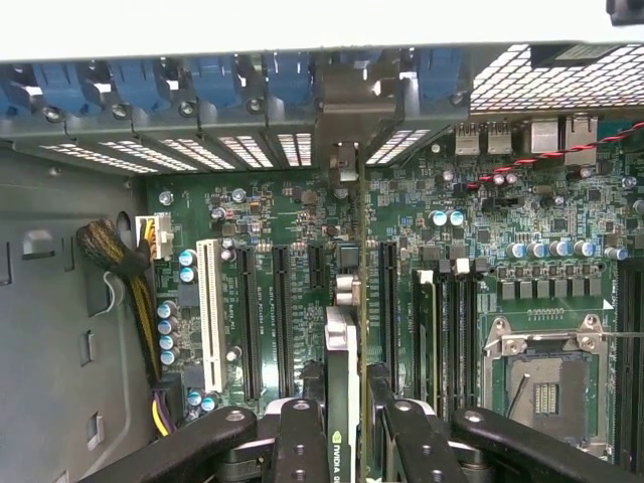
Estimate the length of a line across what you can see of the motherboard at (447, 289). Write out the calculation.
Real size ≈ 28.2 cm
Endpoints: (155, 270), (628, 302)
Size in the image = √((628 - 155)² + (302 - 270)²) = 474 px
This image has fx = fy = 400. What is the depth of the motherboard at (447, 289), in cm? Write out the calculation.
Depth = focal length × real size / size in the image = 400 × 28.2 / 474 = 23.8 cm
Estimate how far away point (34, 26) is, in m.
0.077
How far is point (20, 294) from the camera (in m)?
0.137
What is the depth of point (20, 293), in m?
0.137
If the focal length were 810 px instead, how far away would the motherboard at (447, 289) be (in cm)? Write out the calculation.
Depth = focal length × real size / size in the image = 810 × 28.2 / 474 = 48.2 cm
